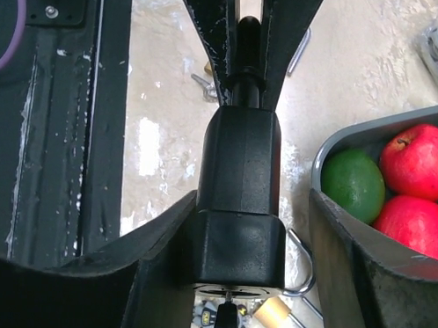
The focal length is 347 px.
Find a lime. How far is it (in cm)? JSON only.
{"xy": [354, 184], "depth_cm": 32.5}
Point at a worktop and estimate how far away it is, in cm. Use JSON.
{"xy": [367, 45], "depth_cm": 44.4}
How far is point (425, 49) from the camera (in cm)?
43.2
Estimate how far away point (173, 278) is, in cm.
9.2
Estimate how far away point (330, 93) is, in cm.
42.1
